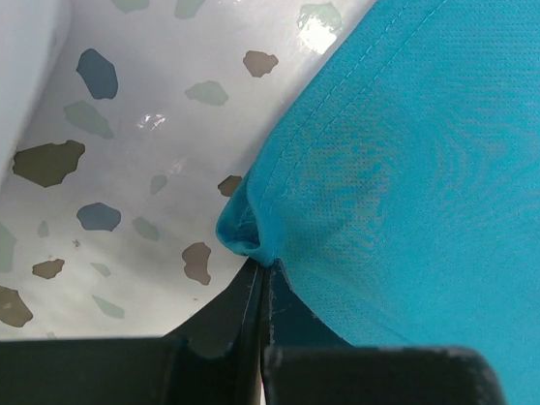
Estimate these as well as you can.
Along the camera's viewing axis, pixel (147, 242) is 14.8 centimetres out.
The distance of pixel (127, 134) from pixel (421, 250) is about 12.1 centimetres.
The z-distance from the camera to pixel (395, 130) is 13.4 centimetres.
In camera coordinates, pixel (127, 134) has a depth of 13.3 centimetres.
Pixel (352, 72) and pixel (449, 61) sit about 3.4 centimetres from each other.
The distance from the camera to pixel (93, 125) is 13.1 centimetres.
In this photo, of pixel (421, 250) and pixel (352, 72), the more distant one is pixel (421, 250).
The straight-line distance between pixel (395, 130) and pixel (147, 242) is 10.2 centimetres.
